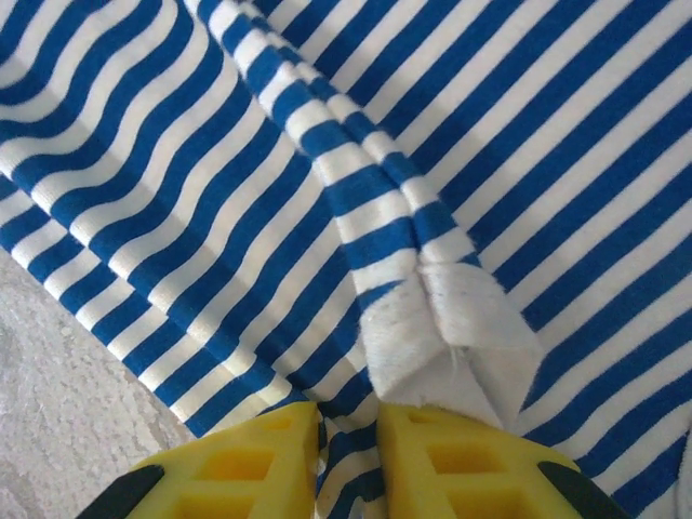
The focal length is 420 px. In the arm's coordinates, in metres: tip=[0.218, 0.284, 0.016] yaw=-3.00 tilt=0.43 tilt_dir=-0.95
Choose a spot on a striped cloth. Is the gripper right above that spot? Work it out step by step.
Striped cloth: pixel (224, 216)
Spot straight below the gripper: (352, 419)
Gap right in the picture ≈ -0.029 m
Gap up in the picture ≈ 0.046 m
Picture right, in the arm's axes = (cos(yaw), sin(yaw)) = (cos(-3.00), sin(-3.00)) = (-0.990, -0.141)
Picture up, in the arm's axes = (-sin(yaw), cos(yaw)) = (0.141, -0.990)
Move = gap right × picture right + gap up × picture up = -0.029 × (-0.990, -0.141) + 0.046 × (0.141, -0.990) = (0.035, -0.041) m
Target = tip + move = (0.218, 0.284) + (0.035, -0.041) = (0.253, 0.243) m
Length of the move = √(0.035² + (-0.041)²) = 0.054 m
Lined up (within 0.02 m)? 0.054 ≥ 0.02, so no
